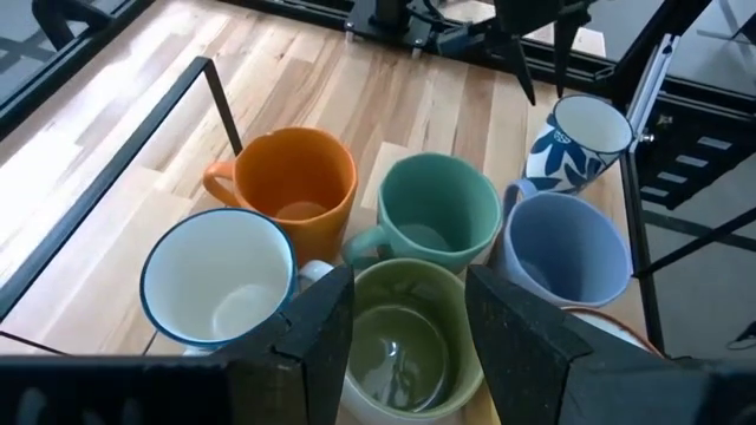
Across the image, toward the smooth blue-grey ceramic mug near [560, 254], which way does the orange mug near [292, 171] need to go? Left or right? Right
In image coordinates, is the patterned mug near [586, 136] located right or left of the orange mug near [292, 171]? Right
Vertical direction only, in the image: which way is the orange mug near [292, 171] from the smooth blue-grey ceramic mug near [560, 254], up or down? Up
